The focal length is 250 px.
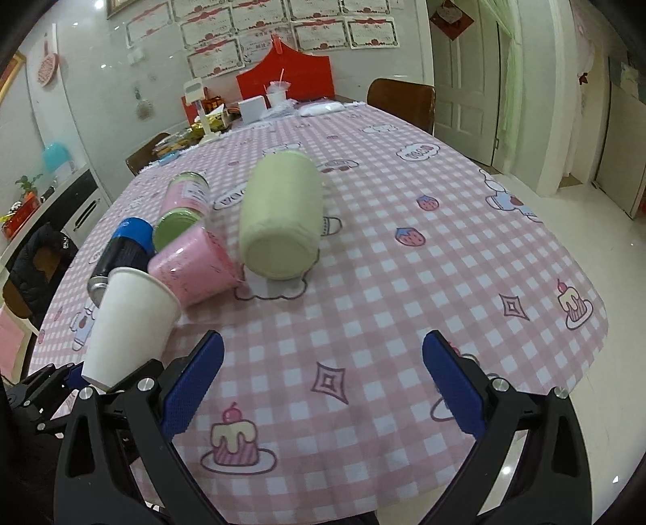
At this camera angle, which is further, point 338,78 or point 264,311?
point 338,78

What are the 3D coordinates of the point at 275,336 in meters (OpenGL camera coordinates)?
(-0.035, -0.055, -0.179)

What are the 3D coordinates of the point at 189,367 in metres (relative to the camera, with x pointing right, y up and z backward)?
(-0.050, -0.040, -0.079)

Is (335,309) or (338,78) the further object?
(338,78)

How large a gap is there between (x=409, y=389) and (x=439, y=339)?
0.199 feet

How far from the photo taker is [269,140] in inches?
21.02

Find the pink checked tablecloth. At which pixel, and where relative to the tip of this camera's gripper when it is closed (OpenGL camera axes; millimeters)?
(404,291), offset (64, 14, -59)

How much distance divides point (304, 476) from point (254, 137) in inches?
27.21

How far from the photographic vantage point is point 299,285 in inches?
8.29

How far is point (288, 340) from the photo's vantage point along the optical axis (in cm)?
17.5

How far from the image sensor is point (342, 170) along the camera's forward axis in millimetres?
352

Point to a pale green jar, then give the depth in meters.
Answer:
(283, 218), 0.174 meters

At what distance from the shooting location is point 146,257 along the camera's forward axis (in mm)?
237

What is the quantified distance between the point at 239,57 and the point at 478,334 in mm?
1382

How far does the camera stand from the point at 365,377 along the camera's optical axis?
14.7 cm

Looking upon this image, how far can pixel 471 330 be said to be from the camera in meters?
0.153

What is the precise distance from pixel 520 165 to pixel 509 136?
285 millimetres

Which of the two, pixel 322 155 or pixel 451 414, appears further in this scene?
pixel 322 155

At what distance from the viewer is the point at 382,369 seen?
0.149 meters
